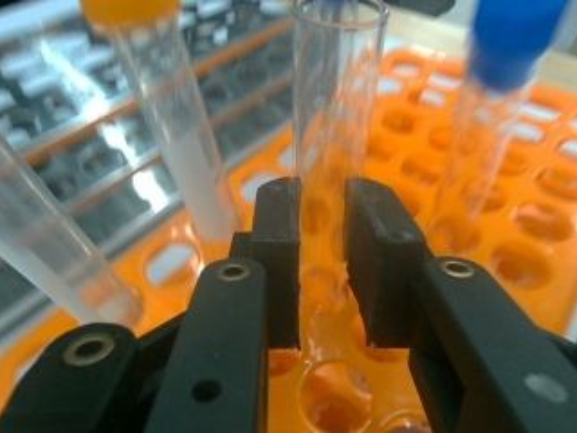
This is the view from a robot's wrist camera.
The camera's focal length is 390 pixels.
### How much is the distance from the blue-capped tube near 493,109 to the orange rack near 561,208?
7.4 cm.

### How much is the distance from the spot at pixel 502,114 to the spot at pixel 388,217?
3.5 cm.

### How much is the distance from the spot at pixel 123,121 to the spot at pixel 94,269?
9.4 cm.

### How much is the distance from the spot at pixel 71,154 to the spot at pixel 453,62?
19.0 cm.

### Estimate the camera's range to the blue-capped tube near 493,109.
8.6 cm.

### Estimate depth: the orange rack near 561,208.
13.5 cm.

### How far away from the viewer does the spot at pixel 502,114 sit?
8.7 cm.

